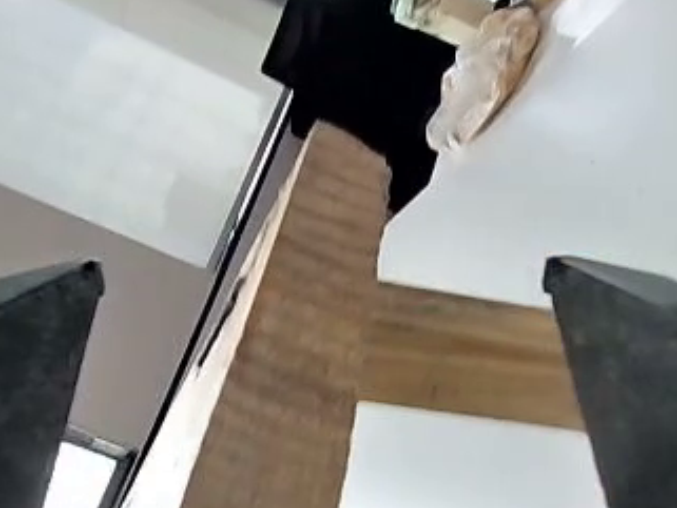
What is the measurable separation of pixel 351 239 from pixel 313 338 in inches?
0.91

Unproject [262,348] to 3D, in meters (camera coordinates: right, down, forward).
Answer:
(-0.011, 0.014, 0.093)

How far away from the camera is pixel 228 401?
0.087 m

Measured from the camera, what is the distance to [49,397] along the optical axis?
0.082 m

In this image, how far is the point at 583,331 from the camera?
8.7 centimetres

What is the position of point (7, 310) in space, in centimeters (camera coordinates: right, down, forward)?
(-3.8, 0.6, 7.4)

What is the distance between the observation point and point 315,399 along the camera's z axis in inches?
3.51

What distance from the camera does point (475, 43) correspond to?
0.816m

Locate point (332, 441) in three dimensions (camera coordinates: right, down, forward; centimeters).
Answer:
(-0.1, 2.5, 8.6)

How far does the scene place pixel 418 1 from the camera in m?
0.839

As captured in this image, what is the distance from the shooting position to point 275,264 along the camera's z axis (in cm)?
10.4

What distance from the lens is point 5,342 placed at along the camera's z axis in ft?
0.241

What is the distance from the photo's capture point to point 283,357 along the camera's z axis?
3.64 inches
